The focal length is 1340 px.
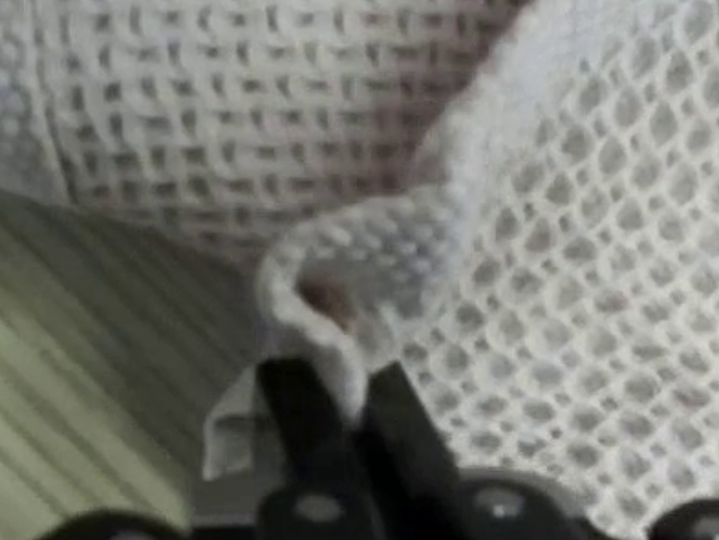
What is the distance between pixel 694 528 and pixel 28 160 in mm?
86

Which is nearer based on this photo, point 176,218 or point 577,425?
point 176,218

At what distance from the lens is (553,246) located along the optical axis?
7.67 inches

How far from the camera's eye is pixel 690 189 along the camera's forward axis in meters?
0.205

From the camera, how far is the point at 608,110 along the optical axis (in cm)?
19.5

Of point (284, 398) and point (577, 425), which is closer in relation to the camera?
point (284, 398)

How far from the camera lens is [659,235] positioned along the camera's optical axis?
0.663 feet

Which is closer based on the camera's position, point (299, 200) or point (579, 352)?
point (299, 200)

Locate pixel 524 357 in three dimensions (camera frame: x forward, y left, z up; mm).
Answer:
(196, -22, -12)

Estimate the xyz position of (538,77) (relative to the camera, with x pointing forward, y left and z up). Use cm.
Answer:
(18.3, -2.2, 2.5)

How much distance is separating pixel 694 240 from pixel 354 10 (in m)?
0.065

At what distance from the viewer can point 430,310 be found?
17.2 centimetres

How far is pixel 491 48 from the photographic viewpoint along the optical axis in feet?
0.588

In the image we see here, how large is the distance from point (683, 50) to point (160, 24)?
0.078 m

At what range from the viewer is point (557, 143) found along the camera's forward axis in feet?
0.631

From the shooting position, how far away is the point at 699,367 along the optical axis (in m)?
0.207

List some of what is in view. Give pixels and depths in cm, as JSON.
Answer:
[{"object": "pale pink woven cloth", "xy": [703, 154], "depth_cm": 20.4}]
